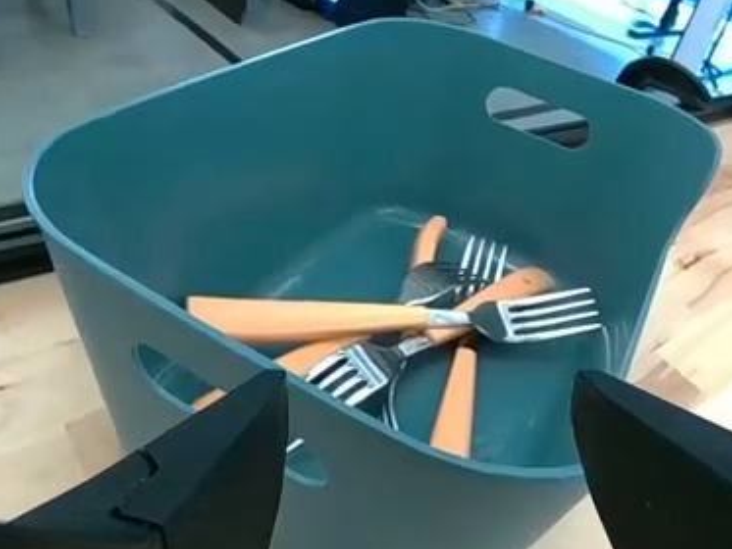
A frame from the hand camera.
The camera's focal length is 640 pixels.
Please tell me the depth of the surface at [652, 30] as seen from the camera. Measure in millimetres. Depth: 3588 mm.
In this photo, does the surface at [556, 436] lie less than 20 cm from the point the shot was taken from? no
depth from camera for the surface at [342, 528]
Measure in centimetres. 16.6 cm or so.
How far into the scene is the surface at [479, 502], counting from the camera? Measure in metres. About 0.138 m from the camera.
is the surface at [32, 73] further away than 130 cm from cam yes
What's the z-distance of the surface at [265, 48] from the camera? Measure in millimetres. I'd estimate 2536 mm.
